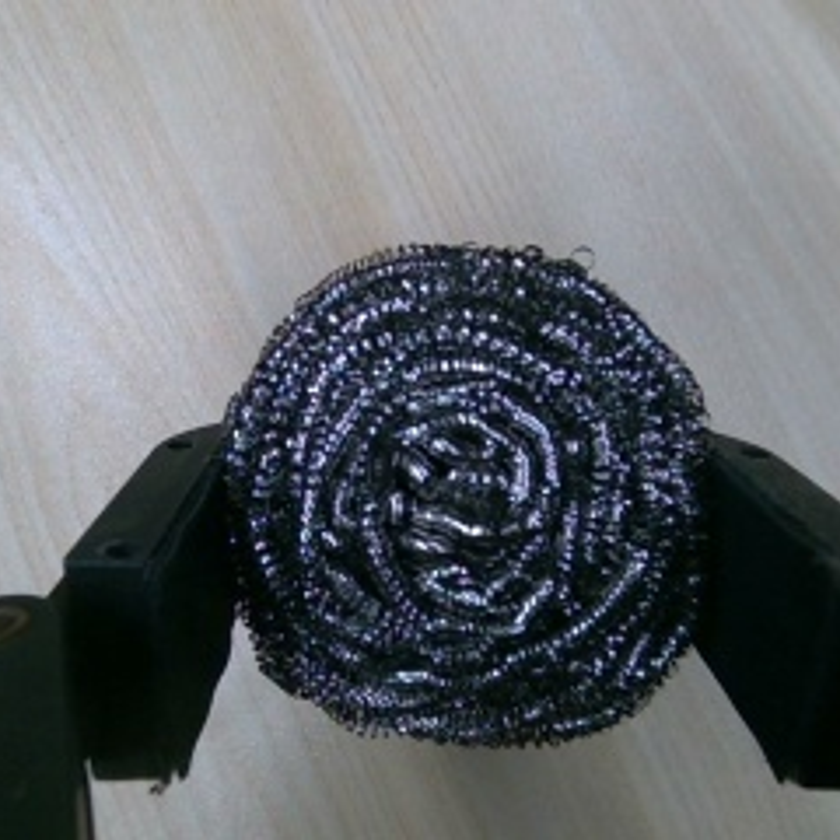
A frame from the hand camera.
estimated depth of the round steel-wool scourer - 6.9 cm.
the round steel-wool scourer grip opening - 4.5 cm.
